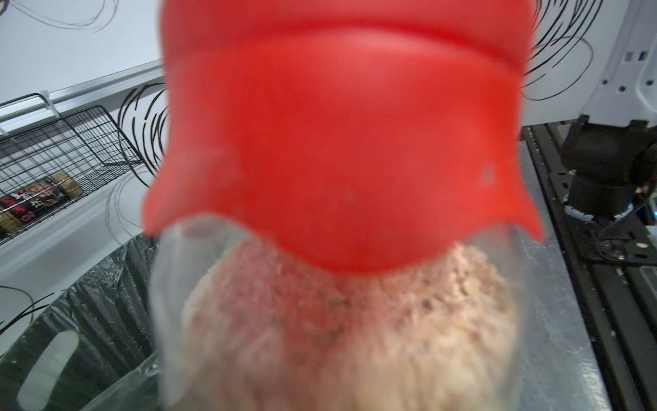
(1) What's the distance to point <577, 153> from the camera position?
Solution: Around 31.5 cm.
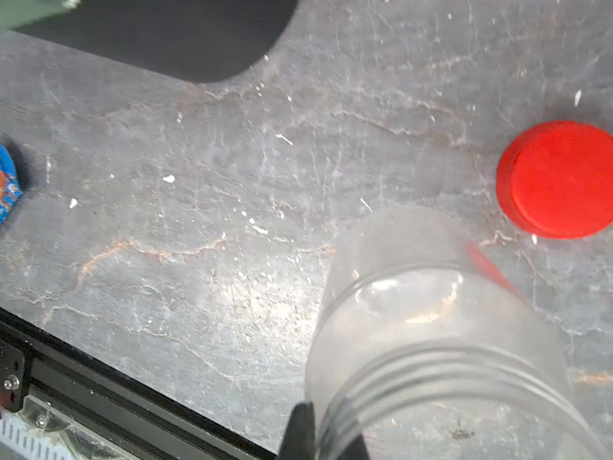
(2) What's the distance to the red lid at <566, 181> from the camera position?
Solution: Around 22.3 cm.
